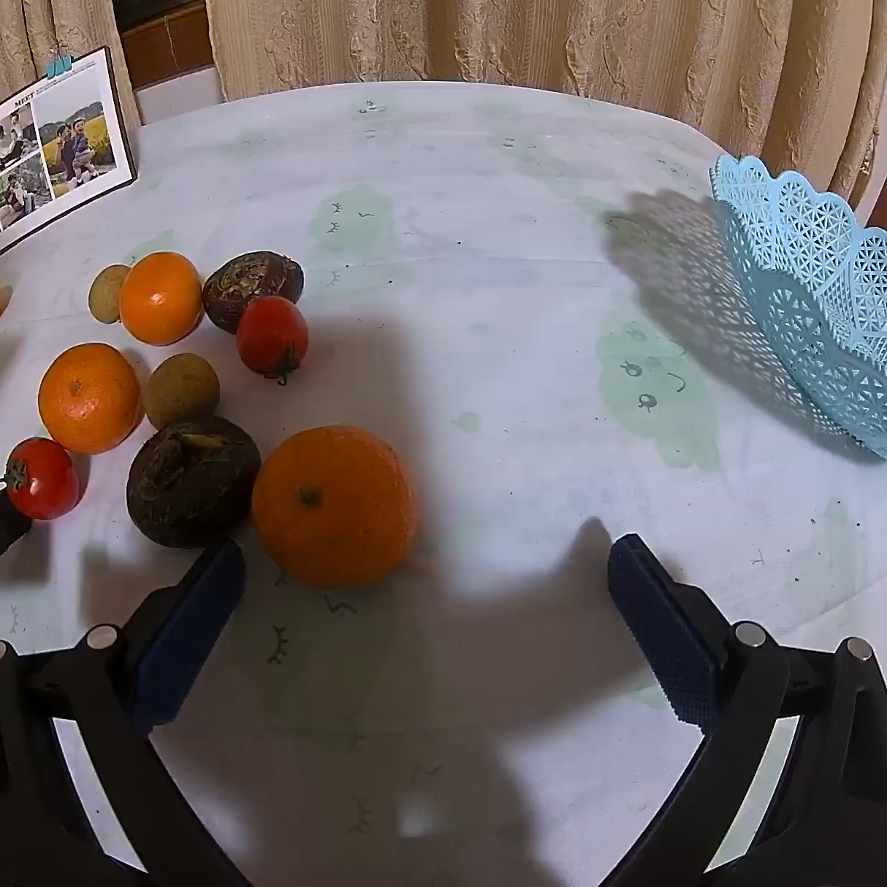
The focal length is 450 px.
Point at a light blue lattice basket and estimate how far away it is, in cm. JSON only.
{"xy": [794, 265], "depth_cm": 19.1}
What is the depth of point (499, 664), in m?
0.10
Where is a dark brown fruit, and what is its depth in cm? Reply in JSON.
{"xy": [254, 275], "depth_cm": 15.6}
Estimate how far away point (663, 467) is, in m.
0.13
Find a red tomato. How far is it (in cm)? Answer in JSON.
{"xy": [271, 331], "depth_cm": 13.9}
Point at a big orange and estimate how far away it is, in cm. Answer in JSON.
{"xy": [88, 394], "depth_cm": 11.5}
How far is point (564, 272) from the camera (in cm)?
18.7
